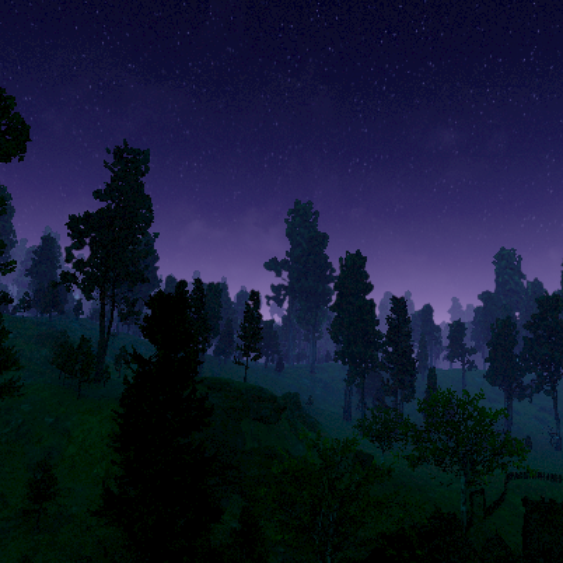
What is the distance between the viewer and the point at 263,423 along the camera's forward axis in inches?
2784

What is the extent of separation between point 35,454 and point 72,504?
11.6m

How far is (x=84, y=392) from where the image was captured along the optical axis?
2623 inches

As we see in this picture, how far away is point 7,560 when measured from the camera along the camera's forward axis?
3767cm

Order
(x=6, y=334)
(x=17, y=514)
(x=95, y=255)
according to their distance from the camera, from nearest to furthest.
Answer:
1. (x=17, y=514)
2. (x=6, y=334)
3. (x=95, y=255)

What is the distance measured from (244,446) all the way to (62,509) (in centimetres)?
2670

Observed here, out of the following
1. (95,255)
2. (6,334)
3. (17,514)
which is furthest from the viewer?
(95,255)

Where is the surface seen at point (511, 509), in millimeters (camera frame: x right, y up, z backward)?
(31972, -31607, -62960)

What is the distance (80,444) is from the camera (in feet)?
182

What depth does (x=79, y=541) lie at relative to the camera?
40.8 m

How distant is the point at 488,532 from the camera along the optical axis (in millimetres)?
52462

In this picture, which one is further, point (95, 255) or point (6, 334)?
point (95, 255)

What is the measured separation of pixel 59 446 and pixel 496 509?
5777 cm

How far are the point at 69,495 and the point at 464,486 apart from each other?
41.9m

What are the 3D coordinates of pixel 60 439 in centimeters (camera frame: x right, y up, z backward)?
(-2749, -1957, -5581)

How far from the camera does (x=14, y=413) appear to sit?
59511mm

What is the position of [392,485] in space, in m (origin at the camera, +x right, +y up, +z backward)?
(16.47, -30.23, -67.08)

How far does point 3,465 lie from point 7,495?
21.2ft

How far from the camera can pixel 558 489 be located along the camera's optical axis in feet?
236

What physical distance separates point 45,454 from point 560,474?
8173 cm

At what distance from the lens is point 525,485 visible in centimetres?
7120
